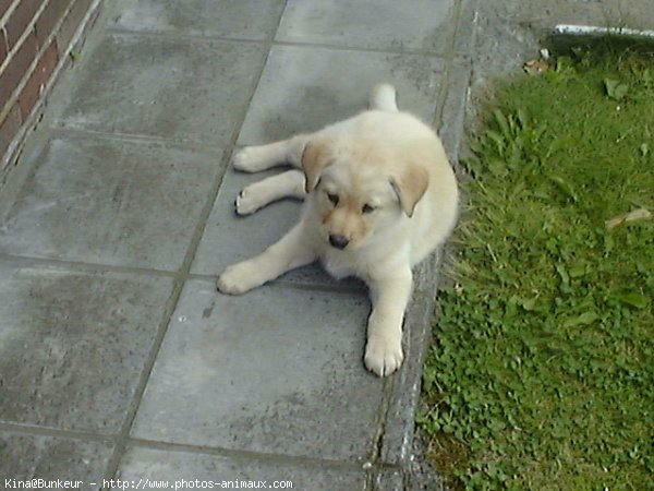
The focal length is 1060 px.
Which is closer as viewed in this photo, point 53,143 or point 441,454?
point 441,454

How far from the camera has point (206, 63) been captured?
15.5ft

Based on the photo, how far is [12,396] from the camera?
11.1ft

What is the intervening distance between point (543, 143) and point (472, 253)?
734 mm

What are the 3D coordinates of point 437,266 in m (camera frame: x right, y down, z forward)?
(0.41, 0.08, 3.92)

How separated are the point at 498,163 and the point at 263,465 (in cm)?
174

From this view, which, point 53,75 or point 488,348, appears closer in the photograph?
point 488,348

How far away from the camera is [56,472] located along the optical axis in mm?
3180

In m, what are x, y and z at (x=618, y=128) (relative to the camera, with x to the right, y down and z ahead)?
(1.26, -0.51, 4.59)

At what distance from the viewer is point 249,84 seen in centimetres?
462

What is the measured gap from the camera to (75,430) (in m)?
3.29

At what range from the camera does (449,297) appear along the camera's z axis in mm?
3828

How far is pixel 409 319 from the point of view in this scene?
145 inches

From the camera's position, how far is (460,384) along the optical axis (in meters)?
3.54

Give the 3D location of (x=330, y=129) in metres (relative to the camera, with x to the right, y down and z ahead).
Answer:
(0.01, -0.43, 3.94)

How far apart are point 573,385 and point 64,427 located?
1.67 m

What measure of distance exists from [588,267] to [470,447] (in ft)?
3.18

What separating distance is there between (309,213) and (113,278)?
727mm

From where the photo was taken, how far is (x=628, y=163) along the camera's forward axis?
4.42 m

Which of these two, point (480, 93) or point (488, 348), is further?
point (480, 93)

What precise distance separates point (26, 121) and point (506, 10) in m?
2.39
